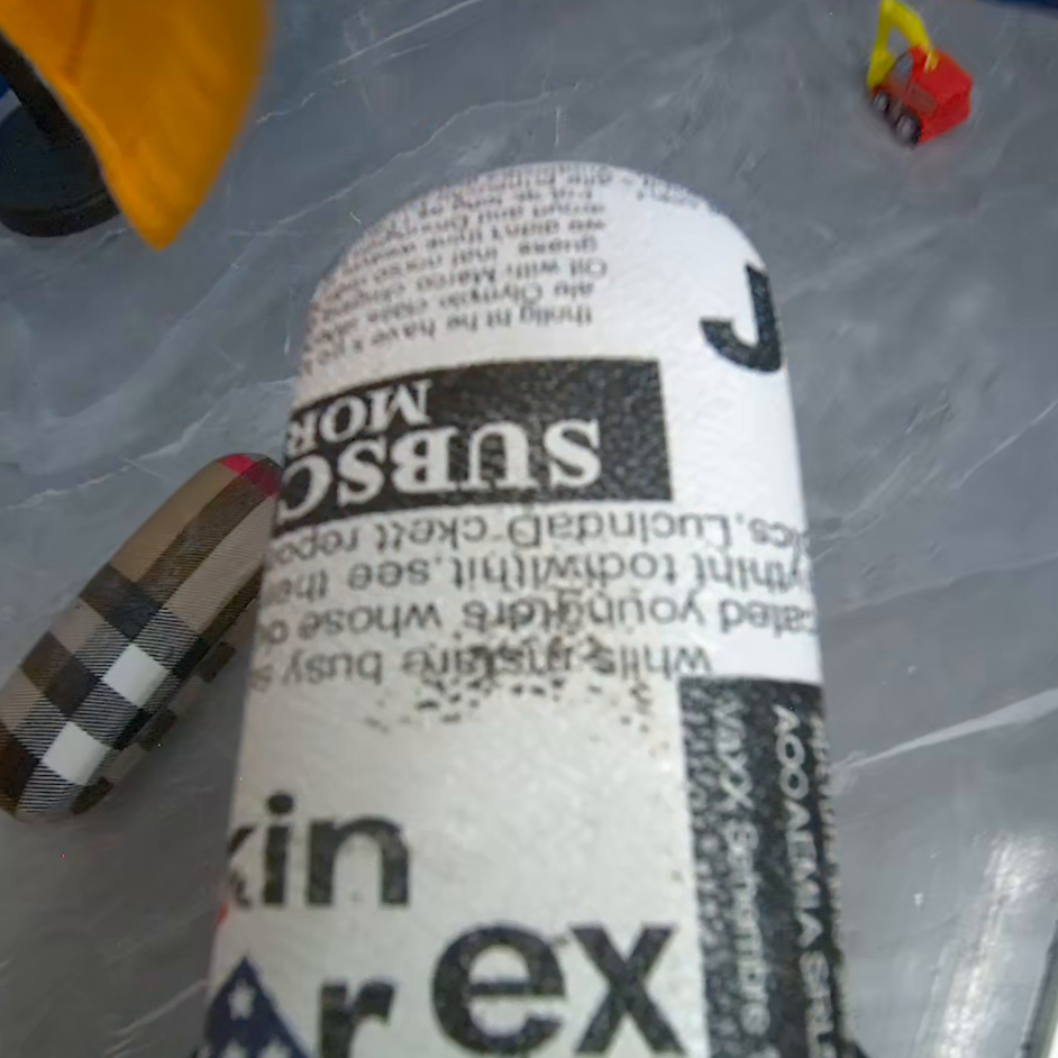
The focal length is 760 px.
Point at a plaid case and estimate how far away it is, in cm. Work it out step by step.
Location: (129, 642)
Edge pixels: (84, 586), (198, 691)
Apparent size = √((198 - 84)² + (691 - 586)²) = 155 px
Actual size ≈ 6.1 cm
Depth = focal length · actual size / apparent size = 760 · 6.1 / 155 = 29.9 cm
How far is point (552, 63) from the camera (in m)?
0.46
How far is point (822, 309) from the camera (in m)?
0.37
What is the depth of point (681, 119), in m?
0.43
